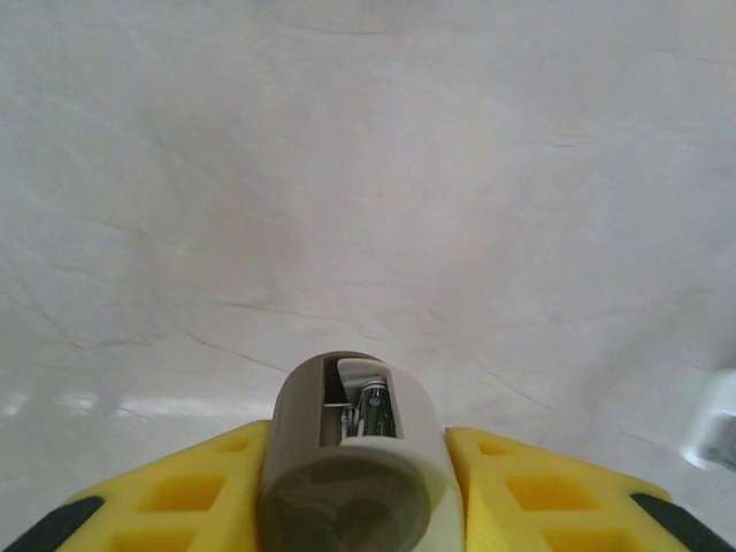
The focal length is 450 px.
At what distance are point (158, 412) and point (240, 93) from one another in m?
0.117

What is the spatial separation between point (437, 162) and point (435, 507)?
13.3 centimetres

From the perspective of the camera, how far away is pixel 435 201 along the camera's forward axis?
0.588 feet

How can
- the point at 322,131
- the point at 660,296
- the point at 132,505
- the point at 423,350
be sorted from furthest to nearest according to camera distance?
the point at 660,296 → the point at 423,350 → the point at 322,131 → the point at 132,505

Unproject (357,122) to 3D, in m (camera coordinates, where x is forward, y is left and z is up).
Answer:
(0.162, 0.002, 0.056)

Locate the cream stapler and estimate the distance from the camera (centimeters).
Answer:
(354,446), 7.3 centimeters

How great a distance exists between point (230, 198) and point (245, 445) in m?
0.097

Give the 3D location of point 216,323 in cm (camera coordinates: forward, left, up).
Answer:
(16.4, 5.3, -1.7)

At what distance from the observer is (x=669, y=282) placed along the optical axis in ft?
0.764

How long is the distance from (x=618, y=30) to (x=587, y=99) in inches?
1.18

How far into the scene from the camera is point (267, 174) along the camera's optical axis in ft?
0.514

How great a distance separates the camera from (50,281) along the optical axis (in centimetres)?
14.4

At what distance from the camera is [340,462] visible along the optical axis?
7.0 cm

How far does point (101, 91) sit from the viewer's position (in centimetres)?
13.5

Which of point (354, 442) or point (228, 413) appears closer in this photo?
point (354, 442)

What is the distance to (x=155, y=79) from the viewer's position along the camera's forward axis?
13.9 cm

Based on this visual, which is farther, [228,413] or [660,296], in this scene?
[660,296]

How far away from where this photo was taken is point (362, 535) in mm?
72
